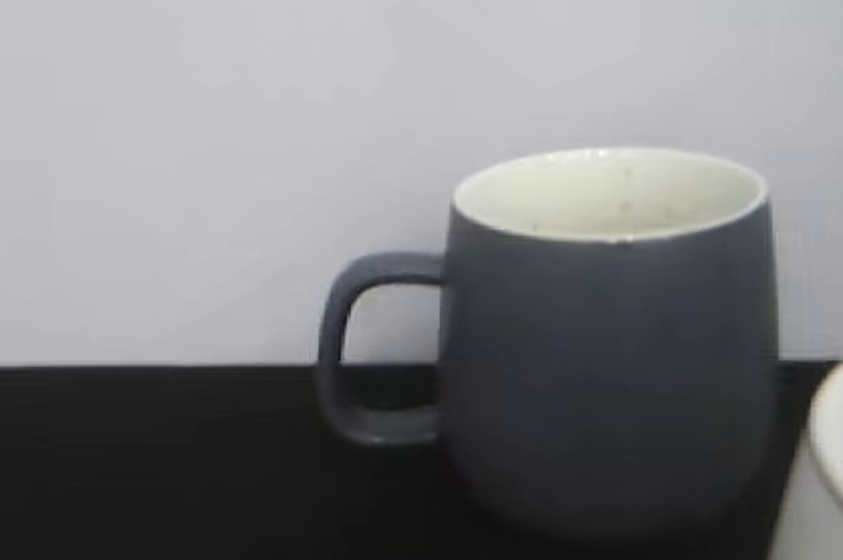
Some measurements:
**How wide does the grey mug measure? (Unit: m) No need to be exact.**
0.12

